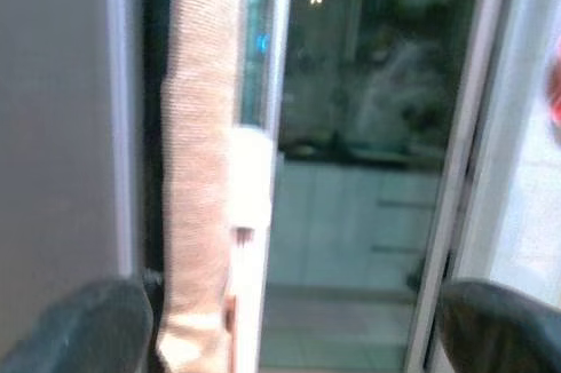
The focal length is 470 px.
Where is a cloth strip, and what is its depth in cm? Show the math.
Pixel: (199, 203)
Edge pixels: (165, 246), (231, 249)
Span in pixels = sqrt((231 - 165)**2 + (249 - 246)**2) = 66 px
True span ~ 3.1 cm
Distance = focal length * true span / span in pixels = 470 * 3.1 / 66 = 22.1 cm
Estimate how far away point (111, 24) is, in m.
0.17
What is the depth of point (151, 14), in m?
0.18
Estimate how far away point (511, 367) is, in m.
0.07
